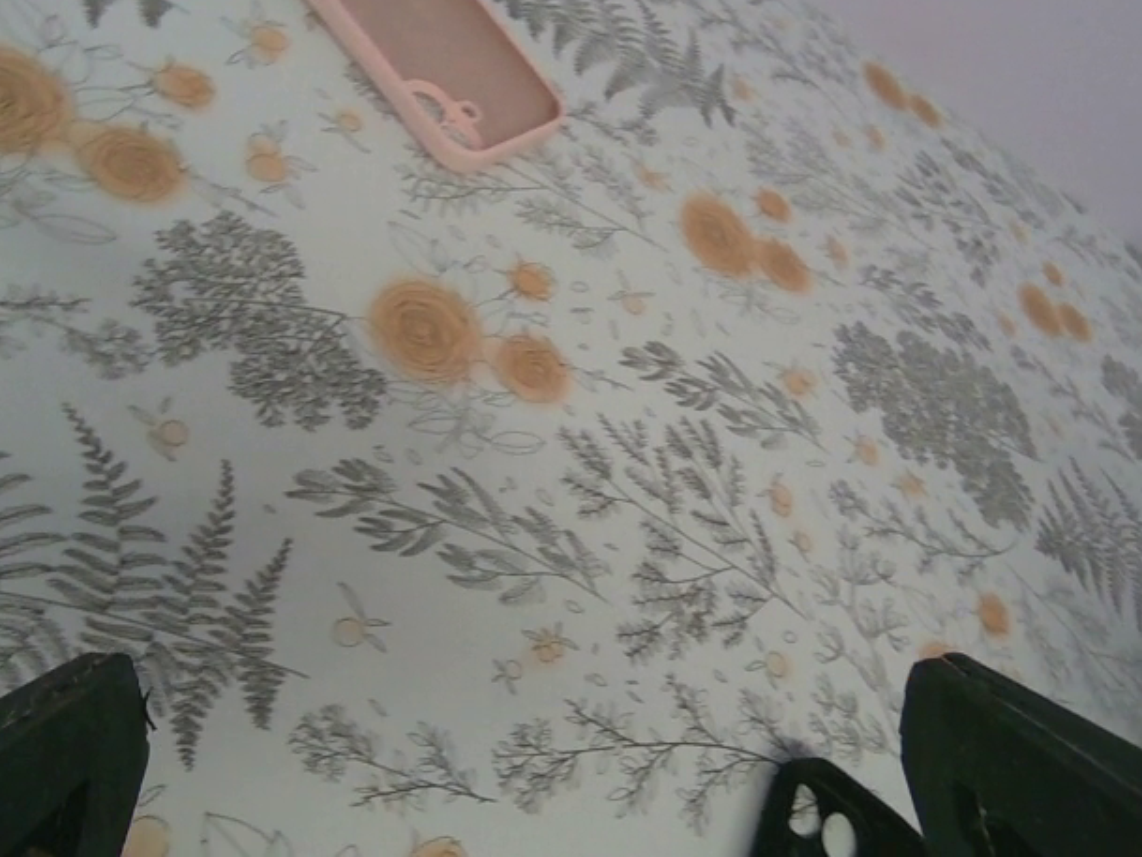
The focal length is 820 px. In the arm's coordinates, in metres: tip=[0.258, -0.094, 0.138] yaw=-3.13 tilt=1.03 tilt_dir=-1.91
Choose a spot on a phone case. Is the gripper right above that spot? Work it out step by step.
Phone case: pixel (475, 102)
Going straight down, the gripper lands at: (255, 774)
Error right in the picture ~ 0.050 m
Error up in the picture ~ 0.253 m
Picture right, in the arm's axes = (cos(yaw), sin(yaw)) = (cos(-3.13), sin(-3.13)) = (-1.000, -0.012)
Picture up, in the arm's axes = (-sin(yaw), cos(yaw)) = (0.012, -1.000)
Move = error right * picture right + error up * picture up = 0.050 * (-1.000, -0.012) + 0.253 * (0.012, -1.000) = (-0.047, -0.254) m
Goal = tip + move = (0.258, -0.094) + (-0.047, -0.254) = (0.211, -0.348) m
Length of the move = sqrt((-0.047)**2 + (-0.254)**2) = 0.258 m
Lined up (within 0.02 m)? 0.258 >= 0.02, so no
